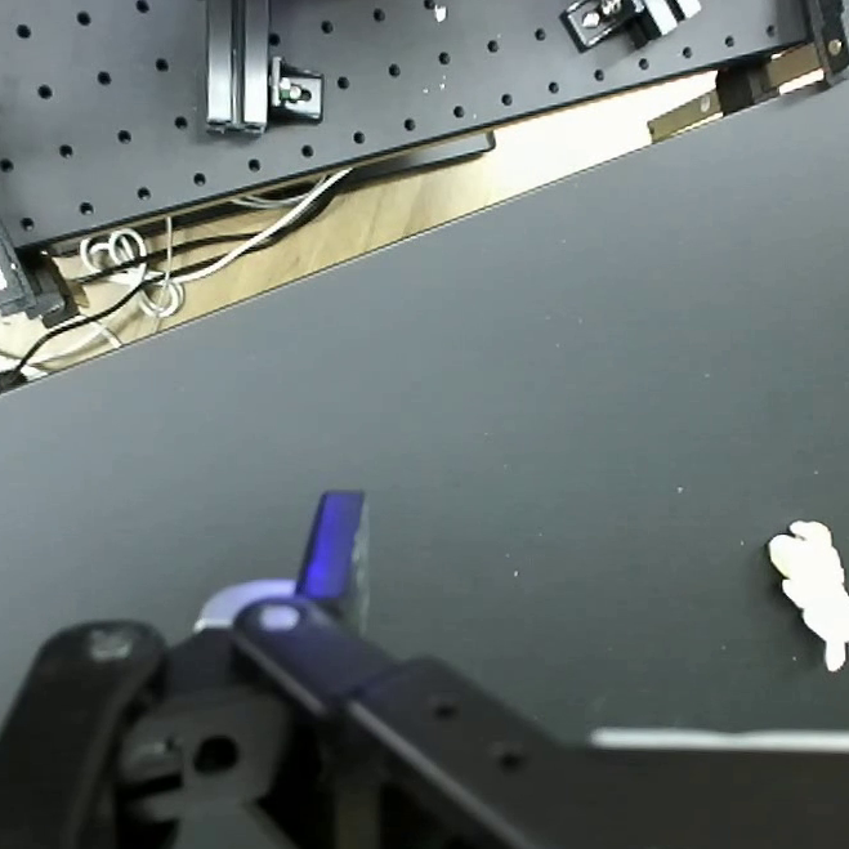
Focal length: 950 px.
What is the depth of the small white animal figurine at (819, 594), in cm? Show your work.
Real size ≈ 10.1 cm
Endpoints: (791, 523), (846, 659)
Size in the image = √((846 − 791)² + (659 − 523)²) = 147 px
Depth = focal length × real size ÷ size in the image = 950 × 10.1 ÷ 147 = 65.3 cm
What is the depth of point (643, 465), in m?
0.600
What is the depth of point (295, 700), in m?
0.102
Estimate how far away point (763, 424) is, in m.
0.620
